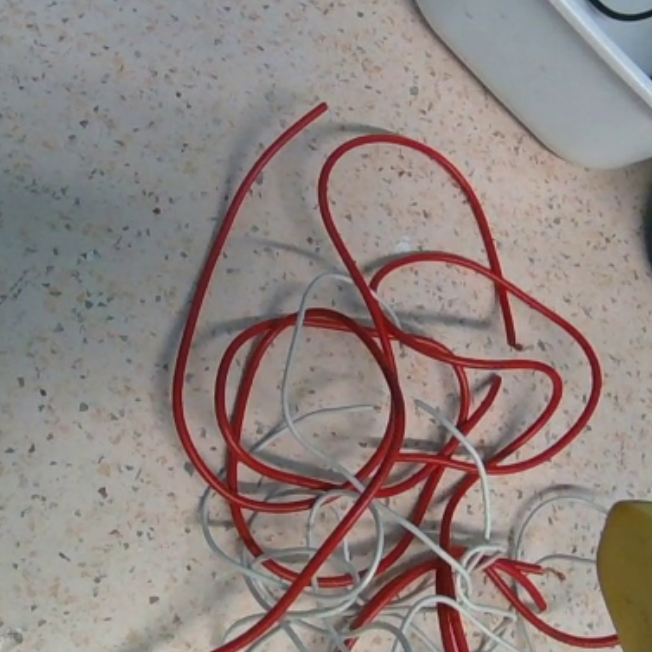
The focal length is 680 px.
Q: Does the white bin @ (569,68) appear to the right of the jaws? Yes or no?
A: yes
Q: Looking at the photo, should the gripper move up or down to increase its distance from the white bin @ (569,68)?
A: down
